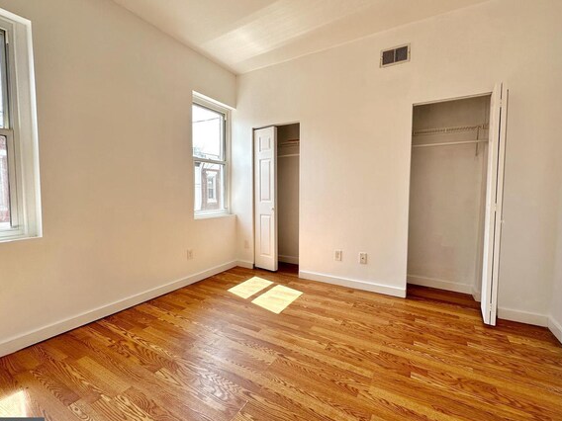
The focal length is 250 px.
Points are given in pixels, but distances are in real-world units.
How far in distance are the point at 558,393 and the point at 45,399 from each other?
2933 millimetres

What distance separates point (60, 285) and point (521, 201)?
13.2ft

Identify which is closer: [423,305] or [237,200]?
[423,305]

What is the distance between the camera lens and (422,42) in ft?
8.15

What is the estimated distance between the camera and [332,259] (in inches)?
124

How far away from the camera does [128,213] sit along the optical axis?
8.21 ft

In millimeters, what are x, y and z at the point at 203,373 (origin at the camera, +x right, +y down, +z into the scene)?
(-501, 1051, 1640)

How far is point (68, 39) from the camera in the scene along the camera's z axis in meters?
2.03

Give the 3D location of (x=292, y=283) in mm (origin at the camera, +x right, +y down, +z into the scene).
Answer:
(149, 933, 3224)

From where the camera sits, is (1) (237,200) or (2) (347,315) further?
(1) (237,200)

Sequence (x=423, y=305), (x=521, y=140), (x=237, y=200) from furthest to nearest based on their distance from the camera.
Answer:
(x=237, y=200) → (x=423, y=305) → (x=521, y=140)

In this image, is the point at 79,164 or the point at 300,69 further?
the point at 300,69

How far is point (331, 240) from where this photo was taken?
3145mm

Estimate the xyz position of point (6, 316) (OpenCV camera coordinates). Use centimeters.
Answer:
(-195, 75, 181)

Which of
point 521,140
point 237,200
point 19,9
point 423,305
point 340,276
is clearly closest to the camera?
point 19,9

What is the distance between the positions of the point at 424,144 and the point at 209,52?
2.92 m

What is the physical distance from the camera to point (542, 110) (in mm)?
2094

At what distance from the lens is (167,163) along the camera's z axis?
2.85m

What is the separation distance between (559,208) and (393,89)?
5.96 feet

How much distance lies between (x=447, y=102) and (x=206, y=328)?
3.52 meters

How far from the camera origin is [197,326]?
7.23 feet

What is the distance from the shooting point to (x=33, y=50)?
185 centimetres

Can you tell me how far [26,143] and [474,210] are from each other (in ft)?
14.0
